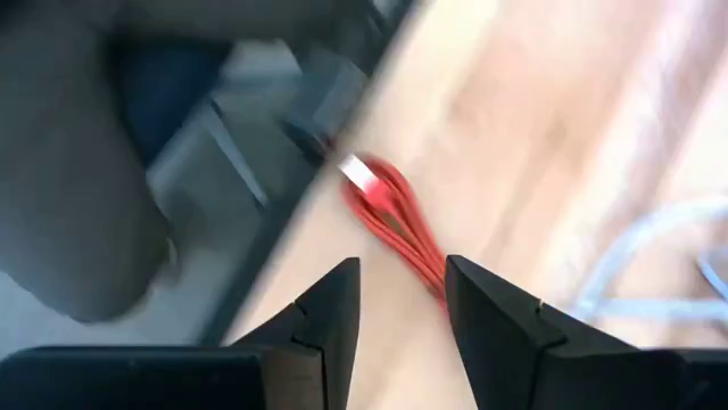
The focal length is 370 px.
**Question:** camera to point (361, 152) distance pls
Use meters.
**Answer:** around 0.231 m

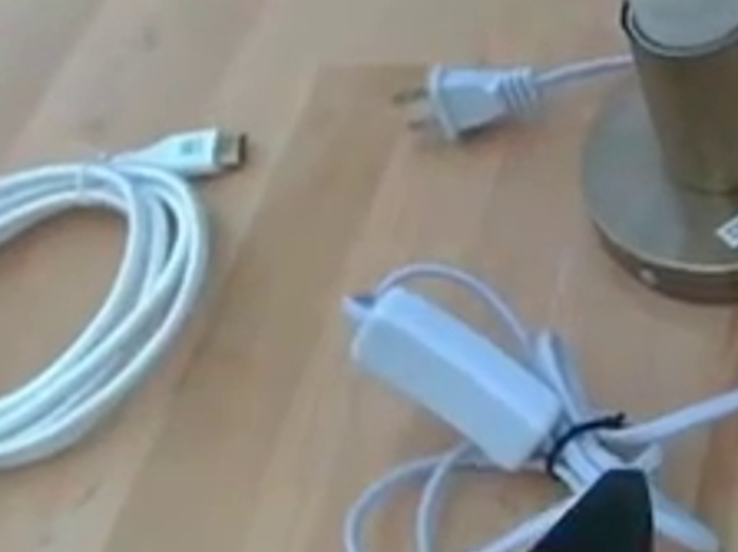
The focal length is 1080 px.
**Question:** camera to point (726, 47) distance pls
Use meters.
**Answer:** around 0.278 m

